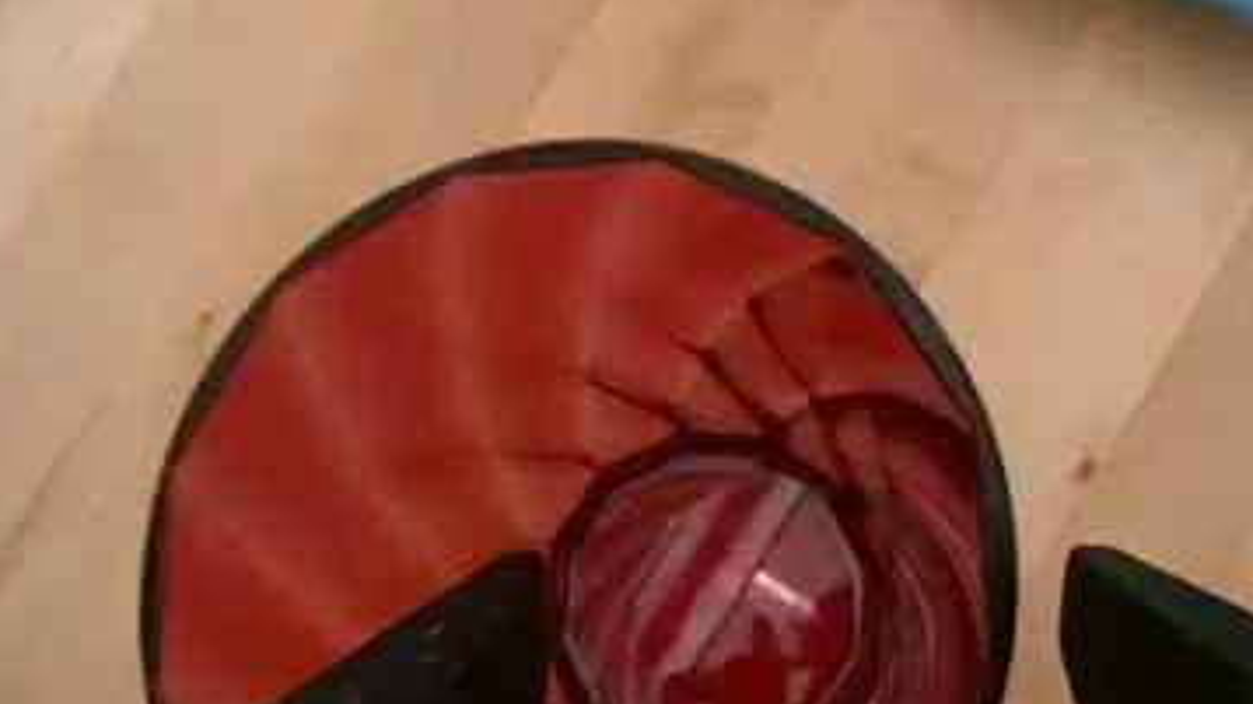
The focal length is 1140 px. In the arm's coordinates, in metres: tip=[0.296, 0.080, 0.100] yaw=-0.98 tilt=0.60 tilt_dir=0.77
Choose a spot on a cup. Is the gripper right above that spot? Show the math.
Cup: at (575, 572)
Where the gripper would land: (813, 609)
Offset right in the picture ≈ -0.025 m
Offset up in the picture ≈ 0.005 m
Picture right, in the arm's axes = (cos(yaw), sin(yaw)) = (cos(-0.98), sin(-0.98)) = (0.557, -0.830)
Picture up, in the arm's axes = (-sin(yaw), cos(yaw)) = (0.830, 0.557)
Move = offset right × picture right + offset up × picture up = -0.025 × (0.557, -0.830) + 0.005 × (0.830, 0.557) = (-0.010, 0.024) m
Target = tip + move = (0.296, 0.080) + (-0.010, 0.024) = (0.286, 0.104) m
Length of the move = √((-0.010)² + 0.024²) = 0.026 m
Lined up (within 0.02 m)? 0.026 ≥ 0.02, so no
